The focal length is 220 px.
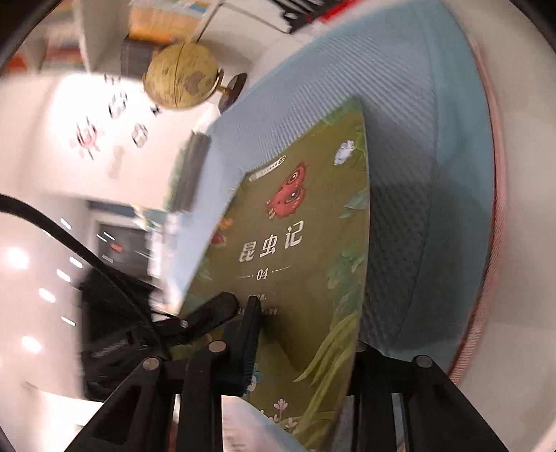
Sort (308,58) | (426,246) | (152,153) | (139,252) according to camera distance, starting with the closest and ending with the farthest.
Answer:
(426,246) → (308,58) → (152,153) → (139,252)

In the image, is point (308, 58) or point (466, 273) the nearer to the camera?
point (466, 273)

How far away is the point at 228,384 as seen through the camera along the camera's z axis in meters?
0.060

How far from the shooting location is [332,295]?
0.091 metres

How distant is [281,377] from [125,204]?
197.3cm

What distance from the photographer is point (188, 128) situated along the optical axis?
67.60 inches

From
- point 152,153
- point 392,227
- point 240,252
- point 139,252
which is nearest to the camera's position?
point 392,227

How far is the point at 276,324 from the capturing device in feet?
0.352

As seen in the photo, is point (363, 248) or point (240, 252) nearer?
point (363, 248)

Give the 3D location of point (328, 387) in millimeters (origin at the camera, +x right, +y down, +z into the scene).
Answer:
(19, 59, 65)

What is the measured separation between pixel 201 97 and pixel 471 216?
0.595 m

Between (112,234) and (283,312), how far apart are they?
16.140 feet

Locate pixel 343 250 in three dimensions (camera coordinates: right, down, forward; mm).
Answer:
(30, 11, 99)

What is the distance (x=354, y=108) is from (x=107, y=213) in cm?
490.4

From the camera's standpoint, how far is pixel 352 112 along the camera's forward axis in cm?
15.8

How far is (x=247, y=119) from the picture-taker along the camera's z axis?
0.363 metres

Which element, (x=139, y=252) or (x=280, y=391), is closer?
(x=280, y=391)

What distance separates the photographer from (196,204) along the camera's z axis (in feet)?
1.739

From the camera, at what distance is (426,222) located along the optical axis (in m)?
0.103

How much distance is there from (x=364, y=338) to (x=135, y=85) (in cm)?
226.6

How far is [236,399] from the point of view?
235 mm

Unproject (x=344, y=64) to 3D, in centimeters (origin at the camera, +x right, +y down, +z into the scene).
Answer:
(6.7, -17.2, 18.2)

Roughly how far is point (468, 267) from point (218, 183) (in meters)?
0.403
